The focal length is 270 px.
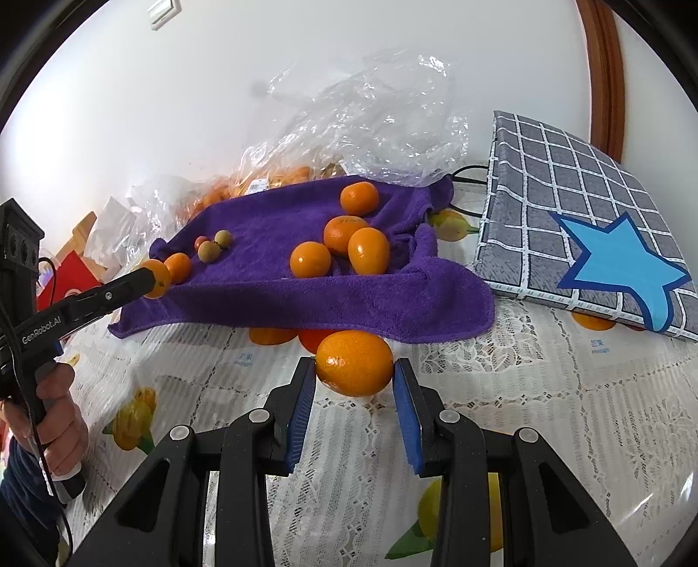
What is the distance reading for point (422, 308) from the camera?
5.93 inches

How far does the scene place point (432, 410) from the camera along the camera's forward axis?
0.082 meters

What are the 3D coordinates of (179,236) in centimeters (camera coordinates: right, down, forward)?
(-25.1, -8.6, 32.0)

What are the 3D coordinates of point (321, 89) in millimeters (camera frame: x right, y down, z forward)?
(-58, -361, 365)

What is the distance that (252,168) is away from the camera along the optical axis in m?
0.434

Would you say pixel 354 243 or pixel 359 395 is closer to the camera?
pixel 359 395

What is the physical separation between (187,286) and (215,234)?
19.0 cm

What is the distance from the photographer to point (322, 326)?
0.185m

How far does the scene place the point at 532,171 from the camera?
0.229m

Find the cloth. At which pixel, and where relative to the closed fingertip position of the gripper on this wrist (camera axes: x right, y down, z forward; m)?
(567,210), offset (0.213, -0.123, 0.068)

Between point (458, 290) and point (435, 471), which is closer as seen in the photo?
point (435, 471)

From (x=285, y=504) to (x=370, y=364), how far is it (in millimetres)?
86

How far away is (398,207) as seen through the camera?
10.53 inches

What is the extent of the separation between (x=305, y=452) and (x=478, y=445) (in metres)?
0.096

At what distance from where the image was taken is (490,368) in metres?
0.137

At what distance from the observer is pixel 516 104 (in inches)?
12.52

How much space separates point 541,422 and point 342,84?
0.502 metres

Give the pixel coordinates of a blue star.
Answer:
(619,266)

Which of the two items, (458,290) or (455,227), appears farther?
(455,227)
